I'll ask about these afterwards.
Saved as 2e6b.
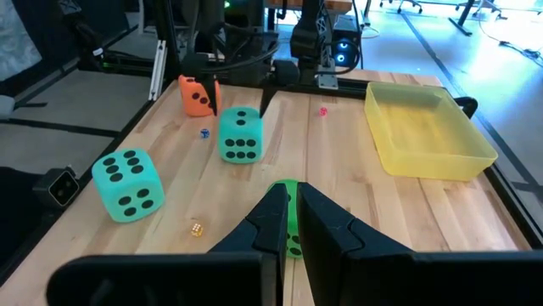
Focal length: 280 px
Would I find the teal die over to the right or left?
left
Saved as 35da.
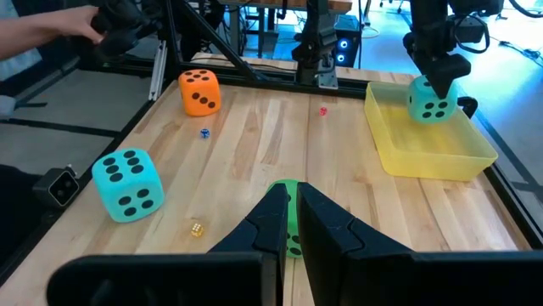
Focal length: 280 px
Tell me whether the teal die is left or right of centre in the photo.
left
